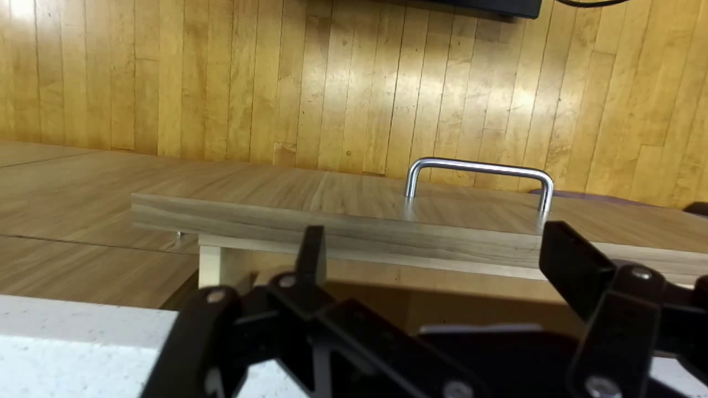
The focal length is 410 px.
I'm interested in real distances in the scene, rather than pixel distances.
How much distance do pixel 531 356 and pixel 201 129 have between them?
0.976 m

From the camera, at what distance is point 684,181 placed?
3.366 ft

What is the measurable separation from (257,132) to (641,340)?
3.086 feet

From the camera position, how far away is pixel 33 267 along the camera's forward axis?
0.311 metres

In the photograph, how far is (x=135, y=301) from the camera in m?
0.286

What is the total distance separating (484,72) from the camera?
3.159 ft

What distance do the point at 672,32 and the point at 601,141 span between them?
29.7cm

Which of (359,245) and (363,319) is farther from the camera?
(359,245)

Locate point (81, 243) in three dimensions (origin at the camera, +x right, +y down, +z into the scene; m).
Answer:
(-0.251, 0.041, 0.370)

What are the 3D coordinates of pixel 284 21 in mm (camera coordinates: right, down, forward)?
(-168, -410, 935)

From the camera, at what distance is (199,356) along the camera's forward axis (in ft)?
0.286

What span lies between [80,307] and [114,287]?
0.322 feet

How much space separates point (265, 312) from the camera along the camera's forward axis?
11.2 cm

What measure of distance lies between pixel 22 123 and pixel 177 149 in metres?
0.360

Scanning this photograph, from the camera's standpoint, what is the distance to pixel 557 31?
95.4 cm

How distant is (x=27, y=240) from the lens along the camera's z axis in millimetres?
361

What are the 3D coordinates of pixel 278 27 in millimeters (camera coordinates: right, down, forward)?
(-181, -395, 937)

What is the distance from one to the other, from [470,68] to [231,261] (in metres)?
0.853

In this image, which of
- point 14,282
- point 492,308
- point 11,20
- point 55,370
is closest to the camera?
point 55,370

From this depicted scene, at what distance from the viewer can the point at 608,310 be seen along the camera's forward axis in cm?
9.4

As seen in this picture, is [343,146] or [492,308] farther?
[343,146]

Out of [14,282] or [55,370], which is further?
[14,282]

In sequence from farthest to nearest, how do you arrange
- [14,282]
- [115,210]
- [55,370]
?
[115,210] → [14,282] → [55,370]
